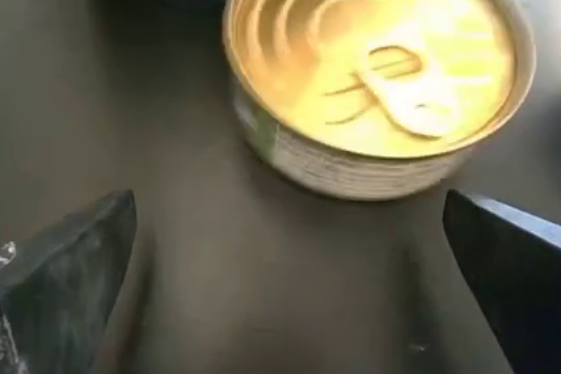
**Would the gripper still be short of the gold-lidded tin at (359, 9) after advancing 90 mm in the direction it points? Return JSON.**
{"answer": false}

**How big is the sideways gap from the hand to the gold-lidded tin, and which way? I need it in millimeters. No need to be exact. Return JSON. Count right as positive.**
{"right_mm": 20}

